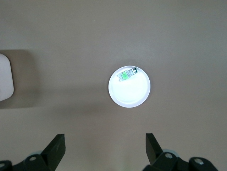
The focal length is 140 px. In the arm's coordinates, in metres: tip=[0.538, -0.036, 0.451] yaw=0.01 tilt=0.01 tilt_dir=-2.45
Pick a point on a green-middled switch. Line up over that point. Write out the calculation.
Green-middled switch: at (127, 75)
Going straight down, the gripper lands at: (111, 87)
Gap right in the image ≈ 0.069 m
Gap up in the image ≈ 0.054 m
Image right, in the arm's axes = (cos(yaw), sin(yaw)) = (cos(0.01), sin(0.01)) = (1.000, 0.010)
Image up, in the arm's axes = (-sin(yaw), cos(yaw)) = (-0.010, 1.000)
Move = gap right · image right + gap up · image up = 0.069 · (1.000, 0.010) + 0.054 · (-0.010, 1.000) = (0.068, 0.055) m
Target = tip + move = (0.538, -0.036) + (0.068, 0.055) = (0.606, 0.019) m
Length of the move = √(0.068² + 0.055²) = 0.087 m
Lined up to begin with (within 0.02 m)? 0.087 ≥ 0.02, so no
